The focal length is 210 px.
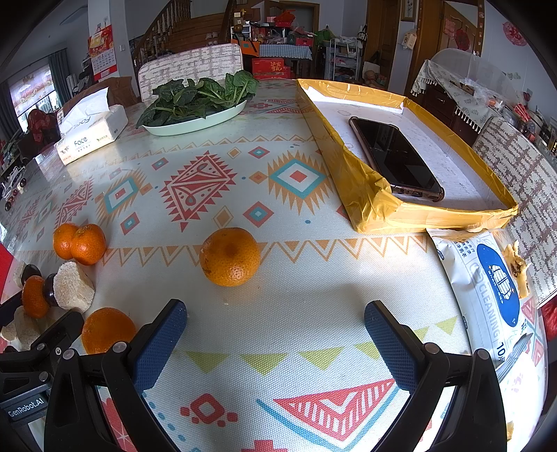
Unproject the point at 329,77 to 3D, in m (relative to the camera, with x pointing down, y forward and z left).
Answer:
(-2.730, 2.722, -0.910)

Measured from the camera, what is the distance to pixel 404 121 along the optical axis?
293 millimetres

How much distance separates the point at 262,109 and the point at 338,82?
15.1 cm

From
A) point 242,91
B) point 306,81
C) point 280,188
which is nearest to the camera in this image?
point 280,188

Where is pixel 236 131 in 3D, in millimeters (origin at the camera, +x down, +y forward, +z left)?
(-136, 240, 48)

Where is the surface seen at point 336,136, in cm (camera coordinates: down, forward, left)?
(-7.9, 14.5, -4.7)

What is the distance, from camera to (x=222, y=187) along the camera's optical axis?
6.88 inches

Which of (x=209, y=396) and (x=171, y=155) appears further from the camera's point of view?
(x=171, y=155)

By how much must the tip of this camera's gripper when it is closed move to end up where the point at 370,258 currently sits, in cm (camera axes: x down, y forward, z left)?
(-2.4, 0.4, -6.3)

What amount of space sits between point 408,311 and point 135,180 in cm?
27.1

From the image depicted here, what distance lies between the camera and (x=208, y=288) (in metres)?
0.121

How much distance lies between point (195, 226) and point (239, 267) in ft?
0.221

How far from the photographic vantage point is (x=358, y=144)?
0.714 ft

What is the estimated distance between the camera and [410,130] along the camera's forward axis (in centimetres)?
27.1

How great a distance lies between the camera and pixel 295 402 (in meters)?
0.083

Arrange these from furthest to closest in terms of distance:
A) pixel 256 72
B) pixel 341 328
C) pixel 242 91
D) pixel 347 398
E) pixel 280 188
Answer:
pixel 256 72 → pixel 242 91 → pixel 280 188 → pixel 341 328 → pixel 347 398

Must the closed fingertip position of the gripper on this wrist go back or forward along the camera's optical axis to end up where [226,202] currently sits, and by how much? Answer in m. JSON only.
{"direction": "forward", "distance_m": 0.034}

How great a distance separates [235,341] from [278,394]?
0.036m

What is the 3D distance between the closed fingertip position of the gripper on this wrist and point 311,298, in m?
0.023

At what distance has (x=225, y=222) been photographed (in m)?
0.151

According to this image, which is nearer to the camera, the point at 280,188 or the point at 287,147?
the point at 280,188

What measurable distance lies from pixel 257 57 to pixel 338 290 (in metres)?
2.554

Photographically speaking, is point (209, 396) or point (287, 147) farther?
point (287, 147)

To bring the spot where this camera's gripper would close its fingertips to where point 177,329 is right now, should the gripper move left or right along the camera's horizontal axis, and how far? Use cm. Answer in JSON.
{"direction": "left", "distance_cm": 5.1}

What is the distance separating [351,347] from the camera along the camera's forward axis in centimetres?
10.0

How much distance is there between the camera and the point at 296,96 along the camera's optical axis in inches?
11.88

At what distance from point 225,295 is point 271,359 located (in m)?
0.045
